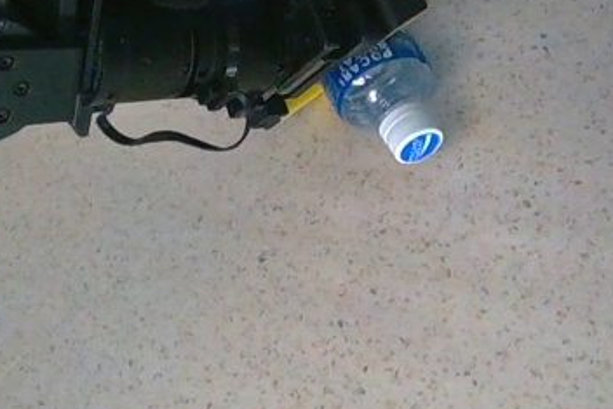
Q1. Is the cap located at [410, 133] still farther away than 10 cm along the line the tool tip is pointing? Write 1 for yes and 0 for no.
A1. 1

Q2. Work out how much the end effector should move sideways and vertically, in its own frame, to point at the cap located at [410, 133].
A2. Right 6.5 cm, down 10.5 cm.

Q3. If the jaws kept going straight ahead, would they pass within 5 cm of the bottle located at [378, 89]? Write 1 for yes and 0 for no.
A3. 0

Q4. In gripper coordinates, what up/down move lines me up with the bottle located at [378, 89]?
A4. Down 8.9 cm.

